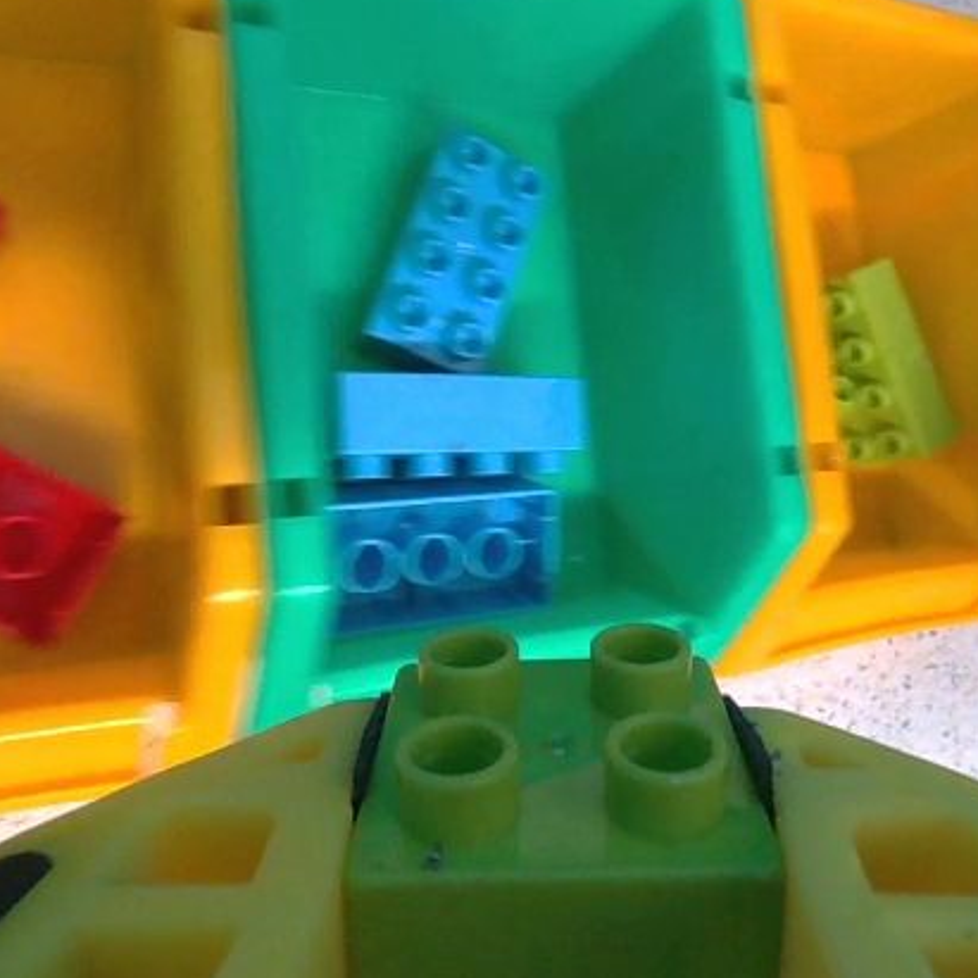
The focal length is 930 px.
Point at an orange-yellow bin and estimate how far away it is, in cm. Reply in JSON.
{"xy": [914, 124], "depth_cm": 30.9}
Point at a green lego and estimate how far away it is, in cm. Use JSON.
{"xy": [569, 815], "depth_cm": 7.0}
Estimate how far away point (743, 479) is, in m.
0.215
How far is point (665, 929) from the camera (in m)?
0.064
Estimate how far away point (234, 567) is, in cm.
15.4
